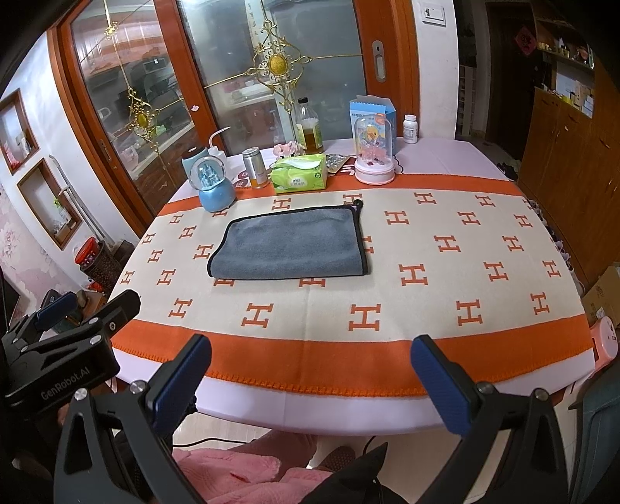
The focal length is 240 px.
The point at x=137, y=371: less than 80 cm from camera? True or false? True.
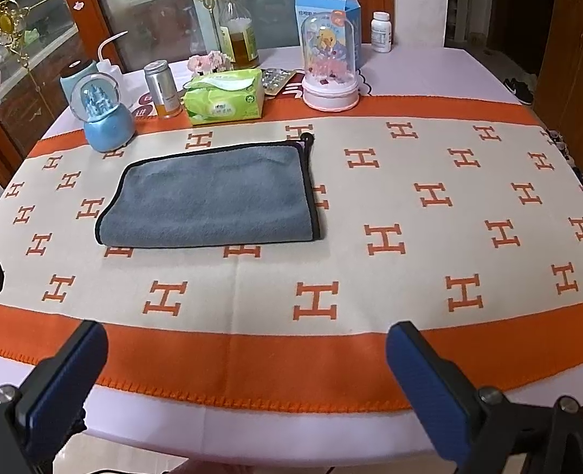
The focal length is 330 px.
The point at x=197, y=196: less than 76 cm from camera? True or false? True.
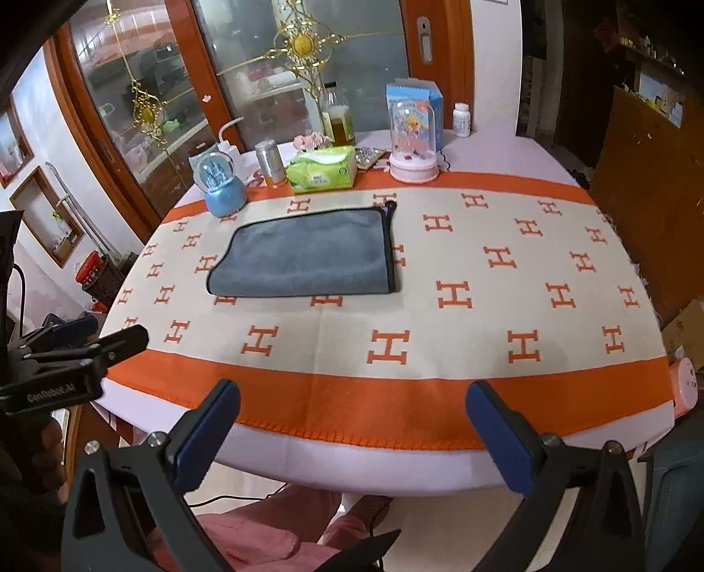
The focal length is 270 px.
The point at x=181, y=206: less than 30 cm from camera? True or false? False.
